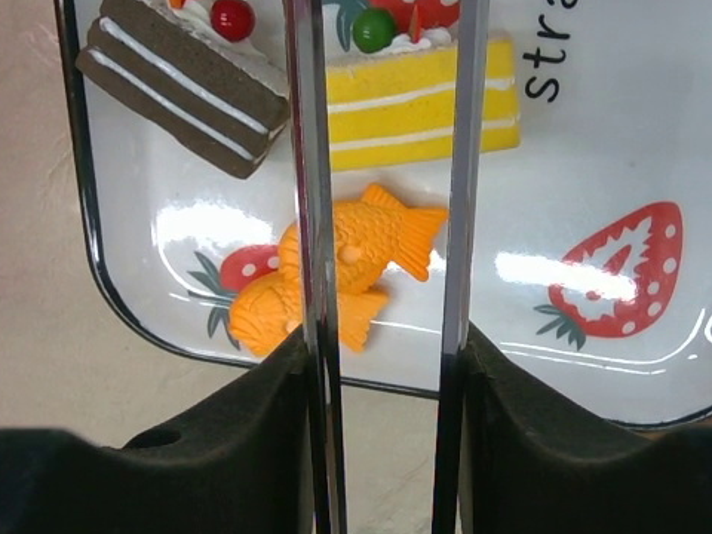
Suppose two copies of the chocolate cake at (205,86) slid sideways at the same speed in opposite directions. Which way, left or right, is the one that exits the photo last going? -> right
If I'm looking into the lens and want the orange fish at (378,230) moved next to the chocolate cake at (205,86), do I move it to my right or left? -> right
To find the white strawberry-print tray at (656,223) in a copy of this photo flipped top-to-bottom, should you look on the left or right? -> right
